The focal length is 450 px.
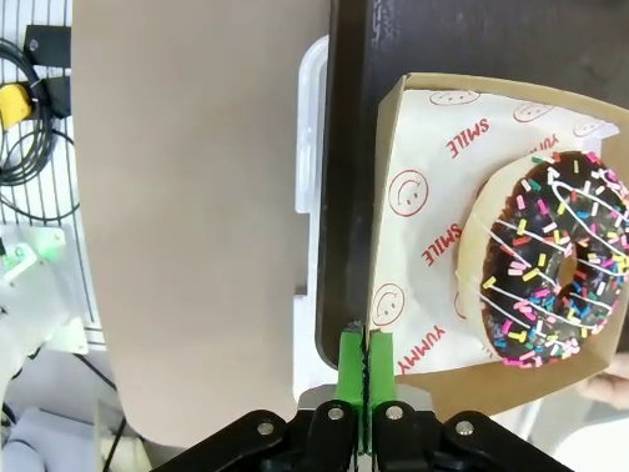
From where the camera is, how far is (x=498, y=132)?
160 millimetres

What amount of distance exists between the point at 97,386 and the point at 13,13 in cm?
162.8

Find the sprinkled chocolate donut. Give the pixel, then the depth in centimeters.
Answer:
(558, 260), 14.7 centimeters

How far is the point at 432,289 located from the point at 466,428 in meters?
0.082

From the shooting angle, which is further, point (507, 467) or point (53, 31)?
point (53, 31)

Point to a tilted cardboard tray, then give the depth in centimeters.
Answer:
(416,149), 15.5 centimeters

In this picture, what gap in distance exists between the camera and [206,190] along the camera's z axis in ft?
1.557

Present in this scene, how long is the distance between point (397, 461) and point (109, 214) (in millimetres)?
479

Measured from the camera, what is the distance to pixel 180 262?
0.508 m

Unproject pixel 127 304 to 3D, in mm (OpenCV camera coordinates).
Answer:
(-233, 84, 529)

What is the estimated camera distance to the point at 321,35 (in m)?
0.412

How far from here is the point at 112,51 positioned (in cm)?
41.4

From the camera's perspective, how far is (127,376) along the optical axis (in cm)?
57.6

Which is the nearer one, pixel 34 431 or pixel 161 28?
pixel 161 28

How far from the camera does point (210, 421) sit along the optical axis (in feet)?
1.990

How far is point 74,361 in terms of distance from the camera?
167.5 cm

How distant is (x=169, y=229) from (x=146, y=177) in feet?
0.206

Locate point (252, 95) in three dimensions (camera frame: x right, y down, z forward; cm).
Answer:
(-6.3, -14.0, 43.6)
